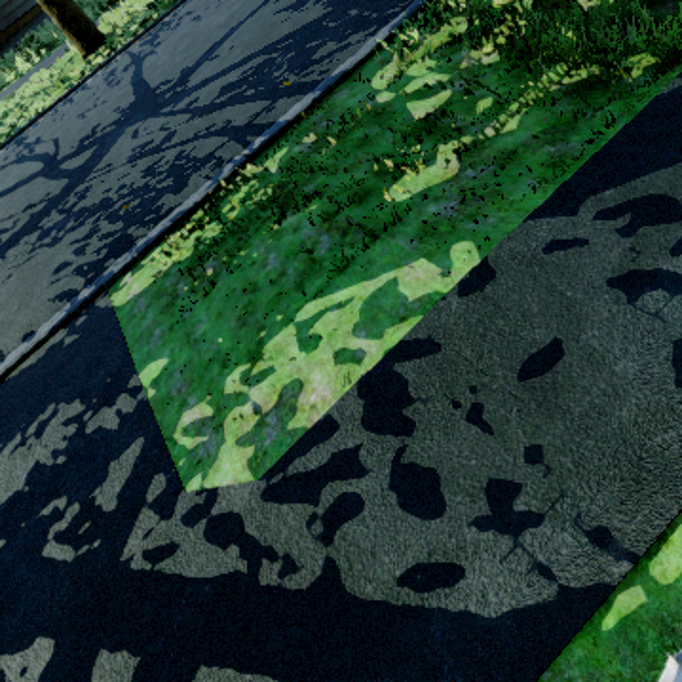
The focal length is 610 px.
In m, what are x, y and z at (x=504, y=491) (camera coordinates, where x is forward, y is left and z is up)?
(2.04, -0.54, -0.48)

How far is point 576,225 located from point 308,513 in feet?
5.27

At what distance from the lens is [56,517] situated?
3.24 metres

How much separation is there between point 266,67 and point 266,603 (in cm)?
527

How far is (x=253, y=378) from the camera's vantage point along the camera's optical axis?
3068 mm

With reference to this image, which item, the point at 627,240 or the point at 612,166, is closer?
the point at 627,240

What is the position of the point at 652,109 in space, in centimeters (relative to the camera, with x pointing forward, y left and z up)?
(271, -149, 111)

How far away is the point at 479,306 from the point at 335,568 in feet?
3.74

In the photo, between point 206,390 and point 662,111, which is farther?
point 206,390

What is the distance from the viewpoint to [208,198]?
4.82 m

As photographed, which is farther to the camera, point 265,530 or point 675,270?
point 265,530

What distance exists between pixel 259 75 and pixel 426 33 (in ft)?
6.97

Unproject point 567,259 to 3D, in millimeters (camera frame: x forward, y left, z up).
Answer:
(2439, -933, 344)

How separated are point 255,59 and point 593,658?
20.5 feet

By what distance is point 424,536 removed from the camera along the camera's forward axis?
2099 mm

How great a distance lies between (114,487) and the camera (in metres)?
3.13

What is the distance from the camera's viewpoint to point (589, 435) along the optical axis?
6.50ft

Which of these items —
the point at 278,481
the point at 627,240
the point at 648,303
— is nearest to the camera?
the point at 648,303

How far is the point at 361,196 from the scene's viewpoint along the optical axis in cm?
356

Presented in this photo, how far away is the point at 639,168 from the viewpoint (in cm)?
253

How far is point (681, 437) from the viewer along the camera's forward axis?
72.1 inches

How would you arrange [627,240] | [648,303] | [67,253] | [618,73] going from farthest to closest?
1. [67,253]
2. [618,73]
3. [627,240]
4. [648,303]

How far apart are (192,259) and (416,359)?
2.30 meters
